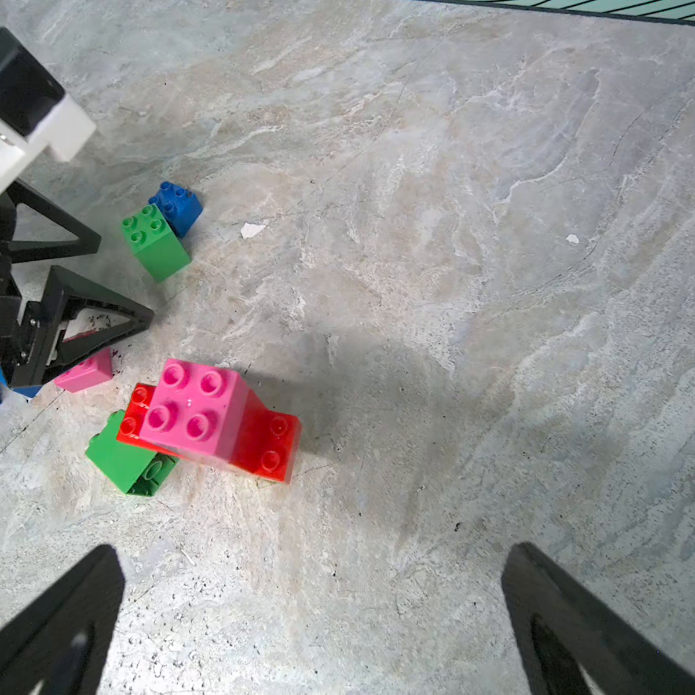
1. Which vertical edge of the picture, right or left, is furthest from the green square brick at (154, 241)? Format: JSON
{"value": "right"}
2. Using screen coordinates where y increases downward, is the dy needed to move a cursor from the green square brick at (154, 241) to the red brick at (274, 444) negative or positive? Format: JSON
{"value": "positive"}
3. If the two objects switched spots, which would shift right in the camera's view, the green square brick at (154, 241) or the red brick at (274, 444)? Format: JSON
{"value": "the green square brick"}
